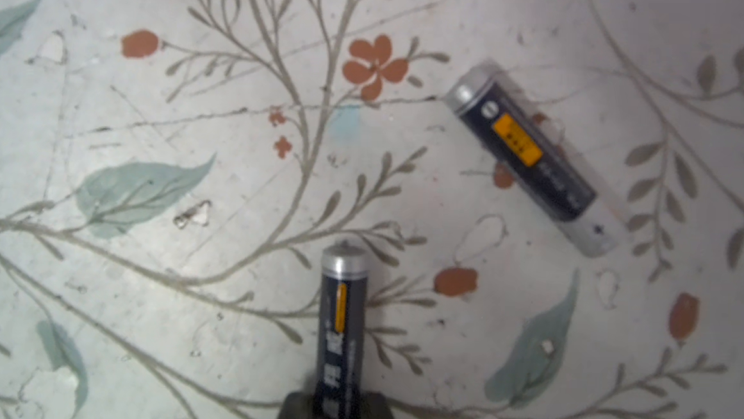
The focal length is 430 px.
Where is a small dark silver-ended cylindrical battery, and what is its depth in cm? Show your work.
Position in the image: (479, 101)
Edge pixels: (463, 75), (616, 245)
Apparent size = √((616 - 463)² + (245 - 75)²) = 229 px
Real size ≈ 4.3 cm
Depth = focal length × real size / apparent size = 430 × 4.3 / 229 = 8.1 cm
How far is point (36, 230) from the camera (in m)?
0.097
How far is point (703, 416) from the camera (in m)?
0.095
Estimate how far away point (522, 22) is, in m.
0.089
